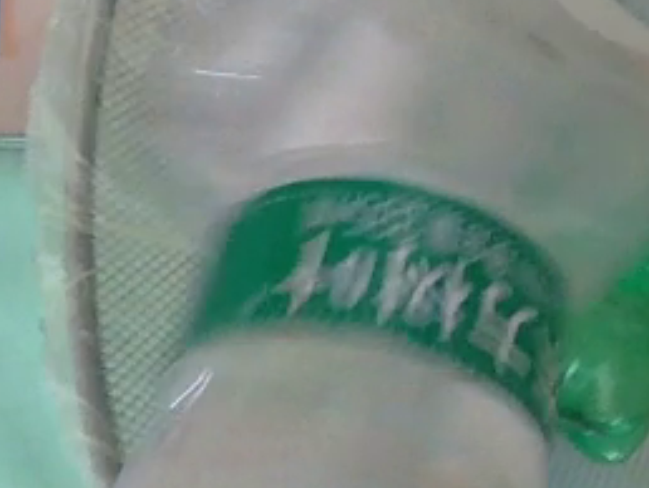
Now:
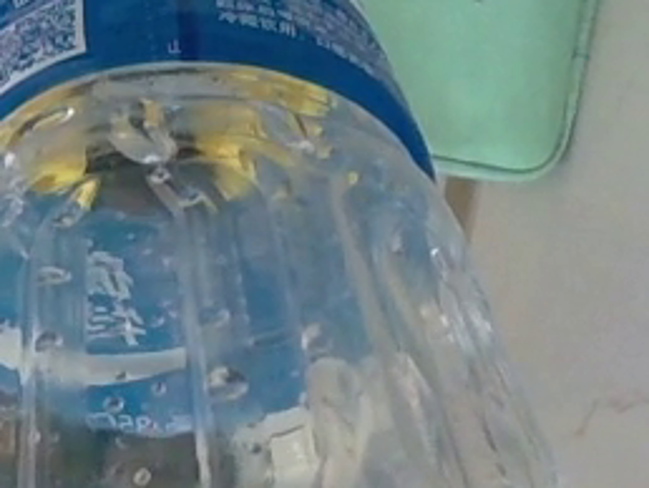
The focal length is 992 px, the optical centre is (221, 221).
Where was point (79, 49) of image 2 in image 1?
moved
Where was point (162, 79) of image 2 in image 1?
moved
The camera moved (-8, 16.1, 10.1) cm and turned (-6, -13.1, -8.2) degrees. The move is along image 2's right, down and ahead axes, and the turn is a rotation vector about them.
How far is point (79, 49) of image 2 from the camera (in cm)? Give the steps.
Match in image 1: it moved, so can't triangulate
Depth by eye ≈ 9.6 cm
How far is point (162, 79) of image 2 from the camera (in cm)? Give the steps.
Match in image 1: it moved, so can't triangulate
Depth by eye ≈ 9.0 cm
